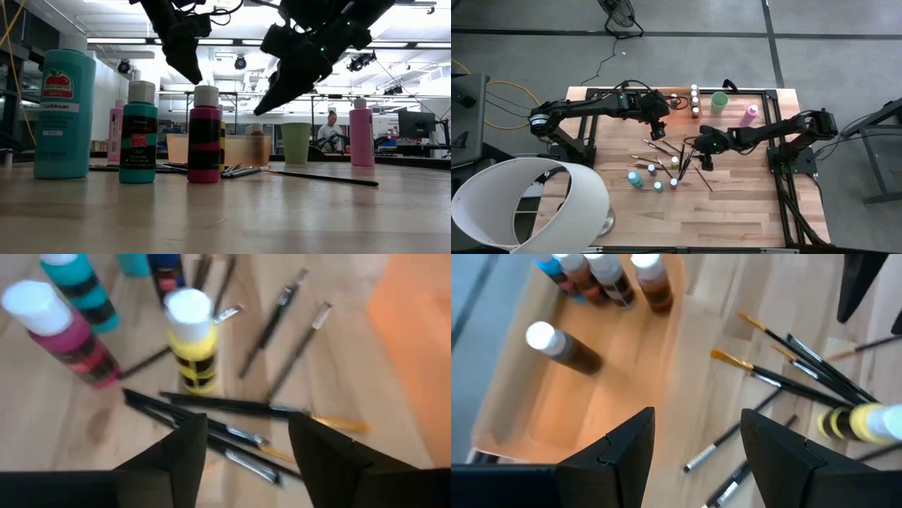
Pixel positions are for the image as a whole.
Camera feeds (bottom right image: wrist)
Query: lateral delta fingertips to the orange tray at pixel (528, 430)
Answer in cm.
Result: left by 20.8 cm
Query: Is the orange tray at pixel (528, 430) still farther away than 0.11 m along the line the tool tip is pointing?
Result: yes
